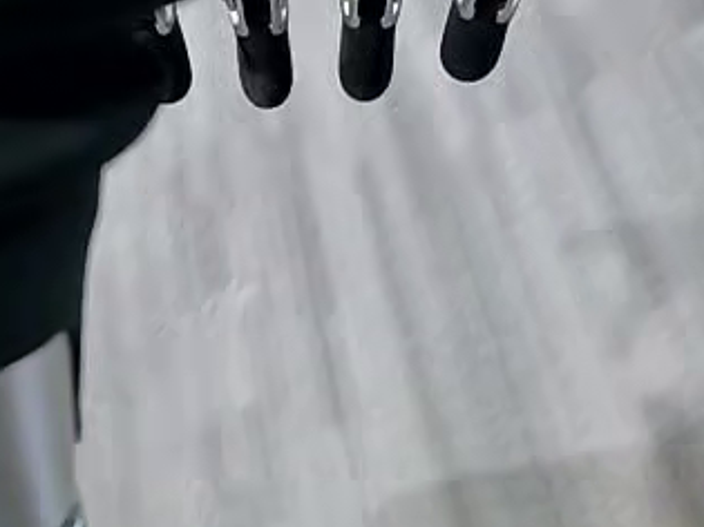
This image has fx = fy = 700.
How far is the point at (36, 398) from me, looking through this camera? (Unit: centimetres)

About 6.9 cm

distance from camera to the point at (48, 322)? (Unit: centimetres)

About 6.6 cm

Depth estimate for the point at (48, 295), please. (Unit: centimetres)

About 6.4 cm

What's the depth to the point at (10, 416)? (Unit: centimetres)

About 6.8 cm

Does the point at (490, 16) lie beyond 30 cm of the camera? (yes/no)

No

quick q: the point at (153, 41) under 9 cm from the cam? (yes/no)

No

